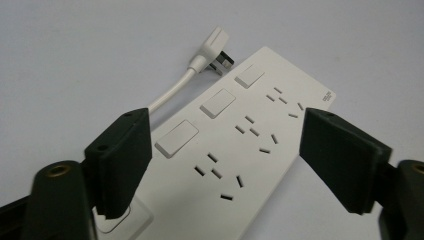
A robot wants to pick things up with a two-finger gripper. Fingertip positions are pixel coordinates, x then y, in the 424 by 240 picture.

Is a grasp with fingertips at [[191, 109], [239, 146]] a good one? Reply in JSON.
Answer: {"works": false, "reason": "misses"}

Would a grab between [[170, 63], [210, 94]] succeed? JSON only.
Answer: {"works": true}

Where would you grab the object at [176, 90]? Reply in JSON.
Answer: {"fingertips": [[175, 68], [204, 90]]}

